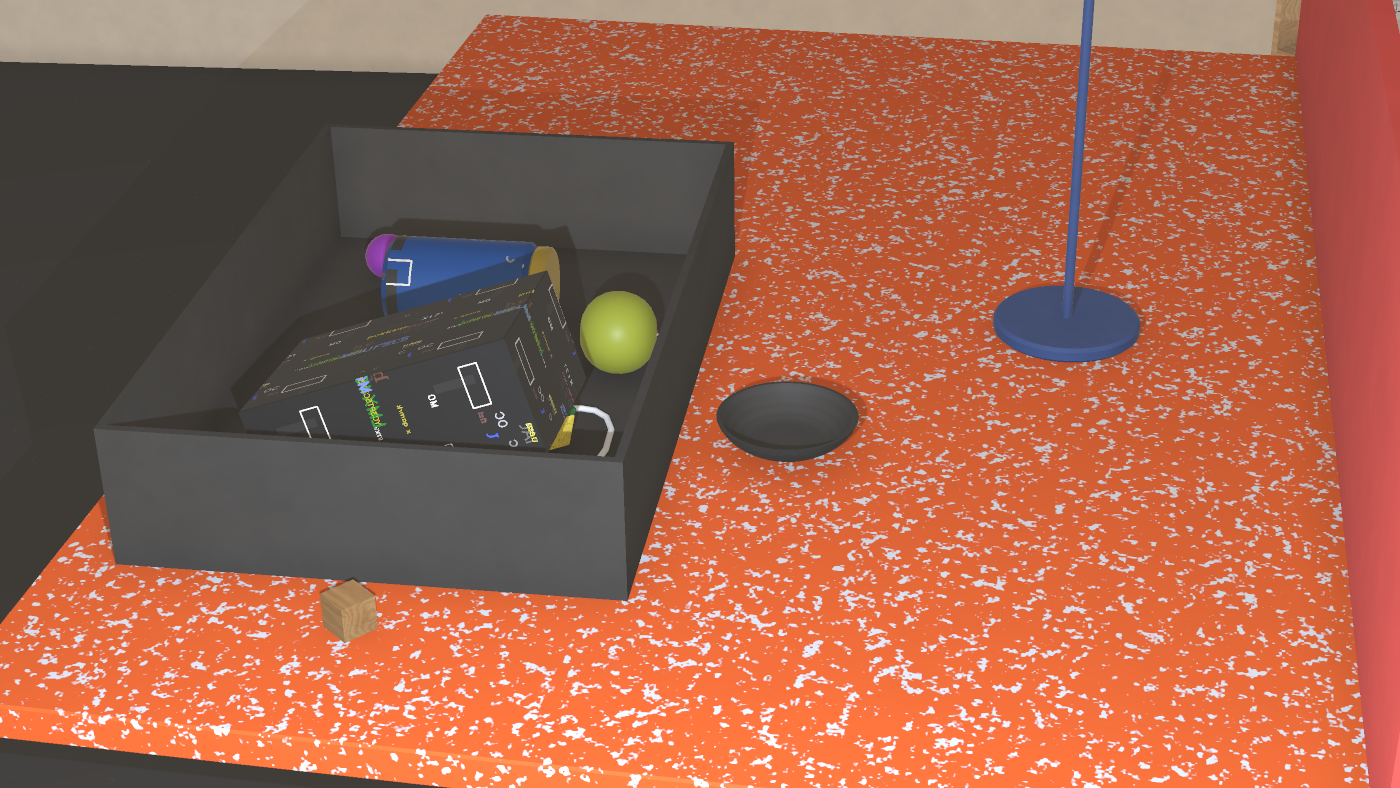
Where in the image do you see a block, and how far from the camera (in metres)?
(348,611), 1.660 metres

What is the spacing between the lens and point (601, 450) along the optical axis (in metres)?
1.891

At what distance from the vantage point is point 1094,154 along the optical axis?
2.438 m

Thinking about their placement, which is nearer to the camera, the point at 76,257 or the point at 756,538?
the point at 756,538

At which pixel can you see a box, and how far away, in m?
(433, 375), 1.703 m

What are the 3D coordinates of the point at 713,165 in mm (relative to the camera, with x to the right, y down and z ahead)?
(13, -217, 2180)

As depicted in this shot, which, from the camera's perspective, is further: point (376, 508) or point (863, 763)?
point (376, 508)

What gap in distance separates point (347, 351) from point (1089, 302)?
70.3cm

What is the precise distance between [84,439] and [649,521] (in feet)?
6.241

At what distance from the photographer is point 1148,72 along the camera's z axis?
104.14 inches

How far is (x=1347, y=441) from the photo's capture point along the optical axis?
180.6 centimetres

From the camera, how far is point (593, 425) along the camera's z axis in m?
1.938

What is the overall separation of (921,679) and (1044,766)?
0.124m

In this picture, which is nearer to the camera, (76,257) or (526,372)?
(526,372)

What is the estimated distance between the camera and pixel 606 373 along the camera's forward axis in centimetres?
201.8

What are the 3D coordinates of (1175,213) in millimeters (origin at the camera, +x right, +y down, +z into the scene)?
(477, -181, 2303)

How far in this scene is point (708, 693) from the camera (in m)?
1.609

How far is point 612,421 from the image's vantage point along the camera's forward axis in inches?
76.51

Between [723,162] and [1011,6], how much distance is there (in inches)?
102.25
